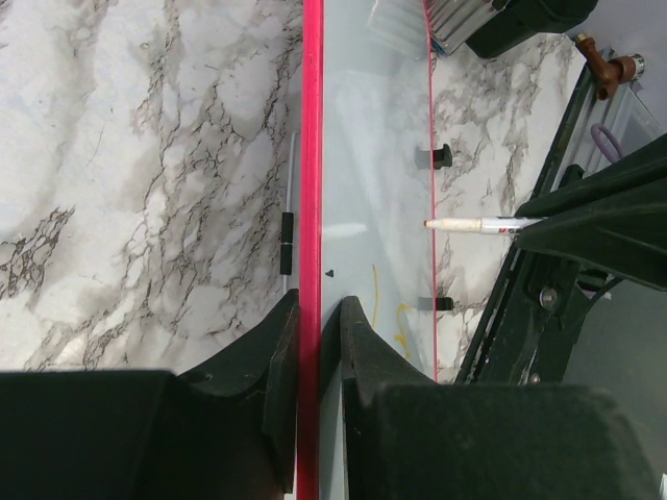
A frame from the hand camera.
[request] The spot at x=262, y=92 is how far from the camera (inches)?
[reply] 14.1 inches or so.
[request] 6.6 inches: is the spot at x=364, y=339 farther than that from the camera? Write 1 for yes and 0 for no.
[reply] 0
[request] Compute the depth of the spot at x=80, y=196 in camera coordinates. Give it in inches.
[reply] Roughly 11.4 inches from the viewpoint.
[request] Looking at this photo, would you say the spot at x=378, y=259 is nearer to the camera than the spot at x=98, y=105? Write 1 for yes and 0 for no.
[reply] 1
[request] Depth to the spot at x=169, y=40, please. Give it in inches.
[reply] 12.8 inches from the camera.
[request] Please compute the straight-line distance between the spot at x=378, y=259 and the spot at x=159, y=121. Give it in inches.
[reply] Just about 8.9 inches.
[request] How much distance separates the camera from the spot at x=159, y=121 (inches)?
[reply] 12.5 inches.
[request] What is the true 3D distance from the spot at x=80, y=196 to the spot at x=169, y=40 (inches)?
[reply] It's about 5.7 inches.
